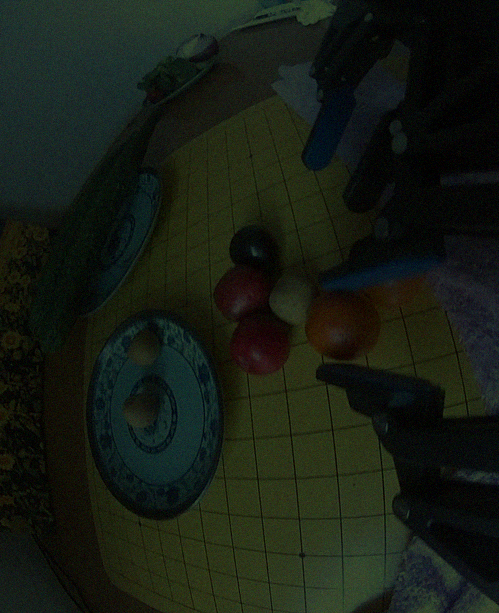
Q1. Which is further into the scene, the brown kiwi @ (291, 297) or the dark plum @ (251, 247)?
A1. The dark plum is the farther one.

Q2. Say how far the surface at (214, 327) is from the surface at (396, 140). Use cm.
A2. Best guess: 14.9cm.

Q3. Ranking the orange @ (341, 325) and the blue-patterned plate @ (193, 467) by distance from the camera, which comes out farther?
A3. The farther one is the blue-patterned plate.

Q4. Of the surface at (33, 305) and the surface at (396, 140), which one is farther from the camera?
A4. The surface at (33, 305), I'd say.

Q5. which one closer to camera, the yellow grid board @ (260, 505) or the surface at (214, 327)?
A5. Going with the yellow grid board @ (260, 505).

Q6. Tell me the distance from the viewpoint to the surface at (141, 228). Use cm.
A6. Around 26.2cm.

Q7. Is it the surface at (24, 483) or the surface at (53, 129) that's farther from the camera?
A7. The surface at (53, 129) is further.

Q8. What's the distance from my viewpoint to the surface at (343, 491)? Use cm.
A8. It's about 11.4cm away.

